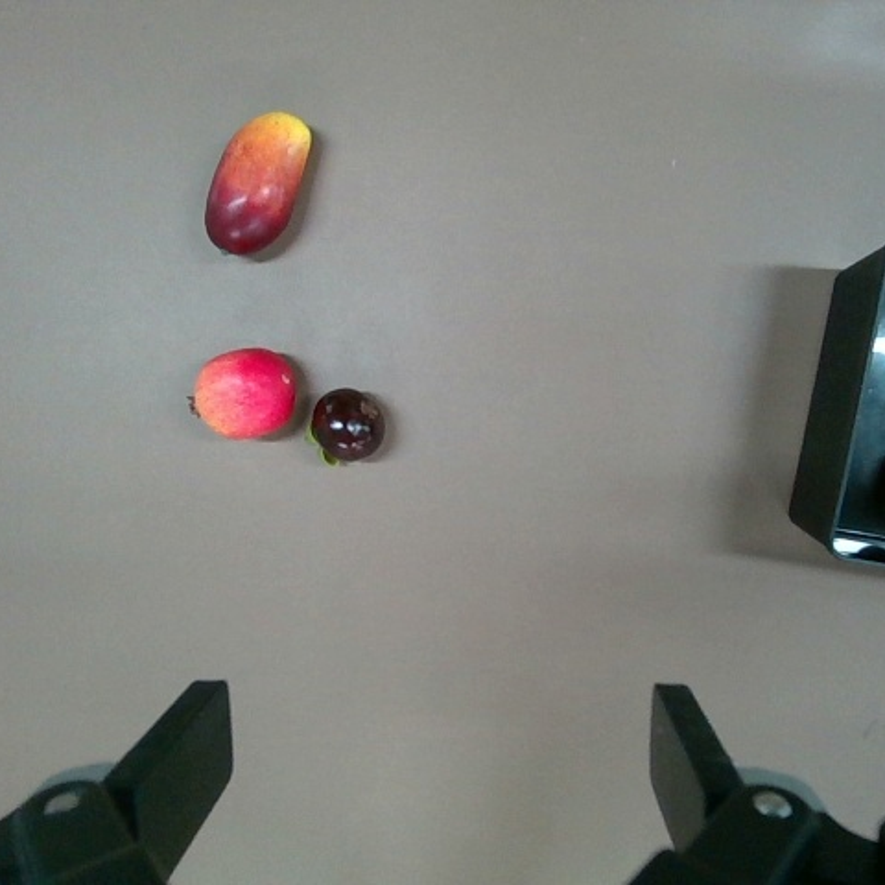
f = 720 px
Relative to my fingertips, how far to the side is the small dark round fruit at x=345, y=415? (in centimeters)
10.2 left
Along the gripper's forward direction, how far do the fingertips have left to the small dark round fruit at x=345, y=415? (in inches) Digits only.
16.4
